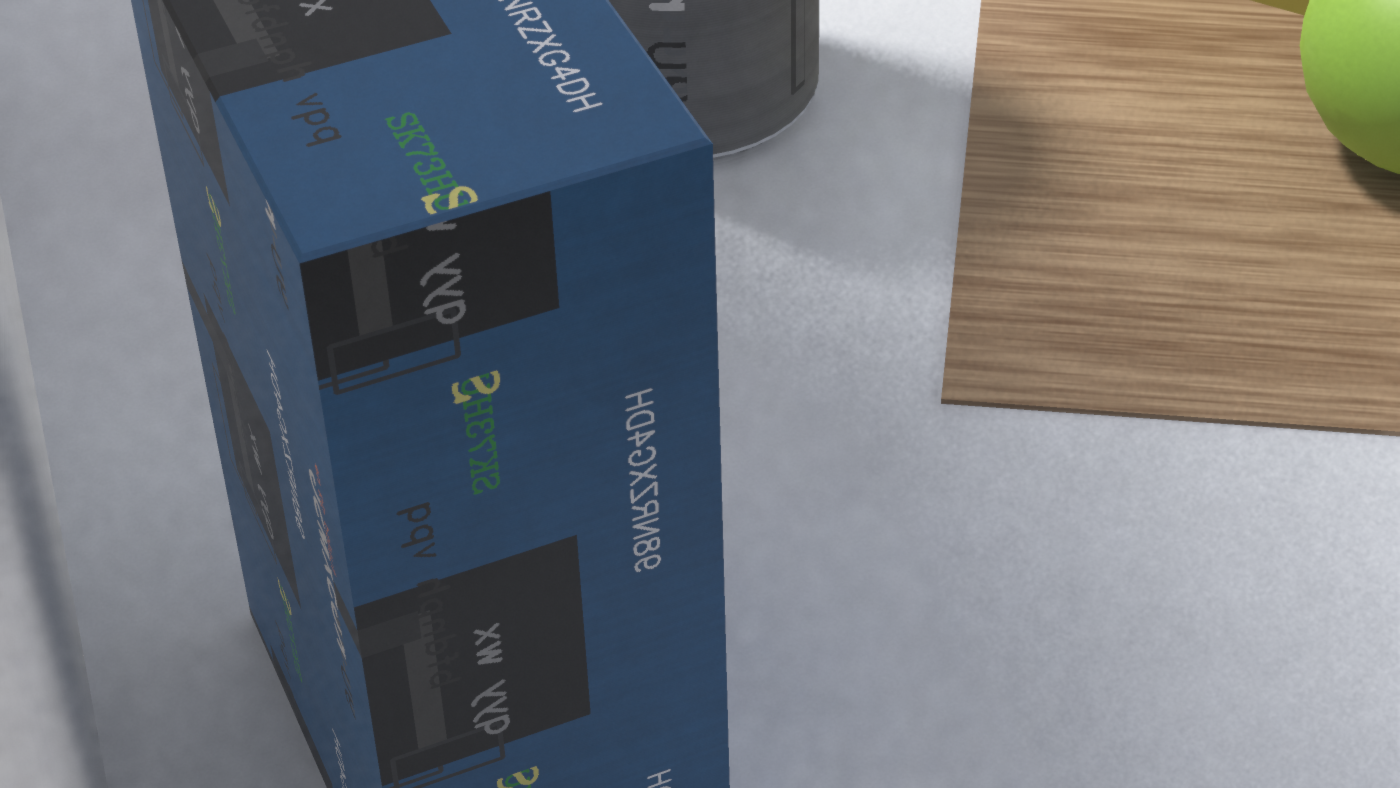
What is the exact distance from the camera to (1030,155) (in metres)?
0.650

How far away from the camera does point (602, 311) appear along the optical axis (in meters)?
0.404

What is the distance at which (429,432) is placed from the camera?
405 millimetres

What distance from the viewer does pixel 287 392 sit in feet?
1.376

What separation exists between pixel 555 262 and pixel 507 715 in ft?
0.298

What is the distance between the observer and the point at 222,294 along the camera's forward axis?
0.454 metres

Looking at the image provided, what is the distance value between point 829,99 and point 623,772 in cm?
24.2

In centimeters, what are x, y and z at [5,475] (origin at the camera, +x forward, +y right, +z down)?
(40.2, -9.9, 1.2)

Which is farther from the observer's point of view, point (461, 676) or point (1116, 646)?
point (1116, 646)

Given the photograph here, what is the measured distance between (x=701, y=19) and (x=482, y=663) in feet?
0.727

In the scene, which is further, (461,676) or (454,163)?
(461,676)

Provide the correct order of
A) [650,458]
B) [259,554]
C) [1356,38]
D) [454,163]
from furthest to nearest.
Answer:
[1356,38]
[259,554]
[650,458]
[454,163]

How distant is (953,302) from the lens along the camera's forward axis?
613 millimetres

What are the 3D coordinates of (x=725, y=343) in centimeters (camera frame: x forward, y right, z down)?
(60.7, 0.5, -1.1)

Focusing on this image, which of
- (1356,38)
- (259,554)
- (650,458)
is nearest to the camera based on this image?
(650,458)

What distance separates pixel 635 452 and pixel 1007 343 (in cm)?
19.4

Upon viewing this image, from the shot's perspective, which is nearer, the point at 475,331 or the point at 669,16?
the point at 475,331

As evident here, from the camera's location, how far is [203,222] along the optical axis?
450mm

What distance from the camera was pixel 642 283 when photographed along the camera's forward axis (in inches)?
15.89

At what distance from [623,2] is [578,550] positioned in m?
0.216

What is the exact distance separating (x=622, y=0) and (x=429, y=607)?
0.227 m

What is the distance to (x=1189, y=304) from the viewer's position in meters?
0.611

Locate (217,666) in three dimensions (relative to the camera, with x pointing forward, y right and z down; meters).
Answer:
(0.543, -0.093, 0.052)
